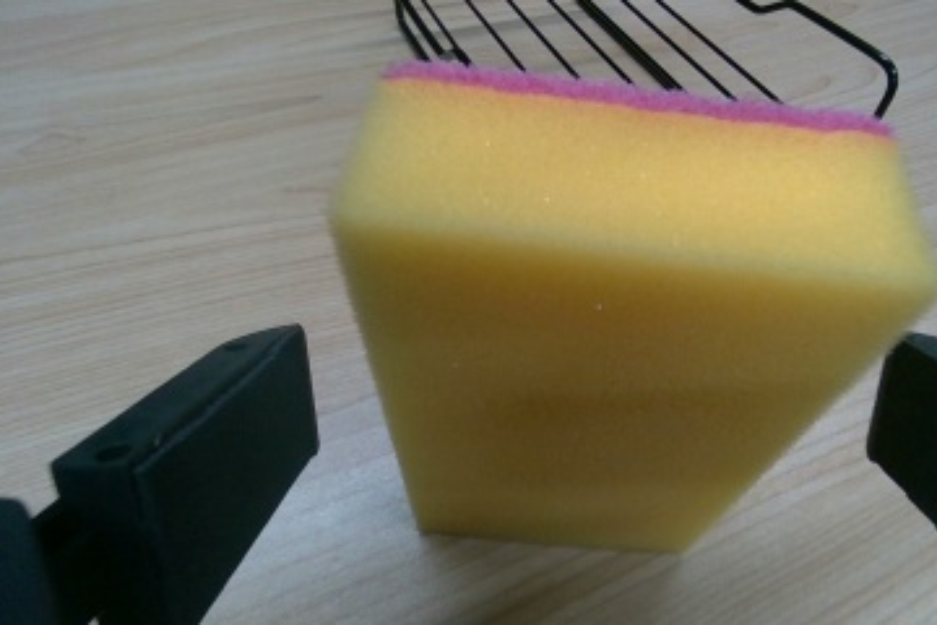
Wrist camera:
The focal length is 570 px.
the sponge at column 638, row 261 measured width = 67 mm
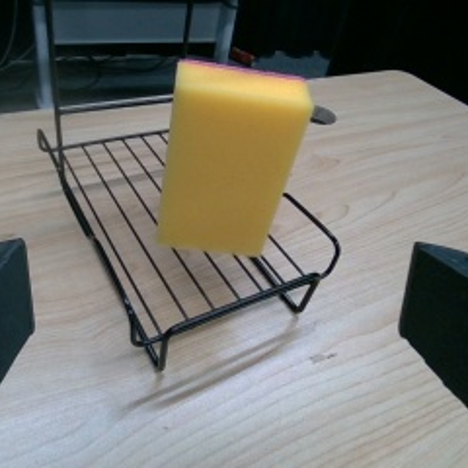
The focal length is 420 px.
the yellow sponge at column 242, row 110 measured width = 65 mm
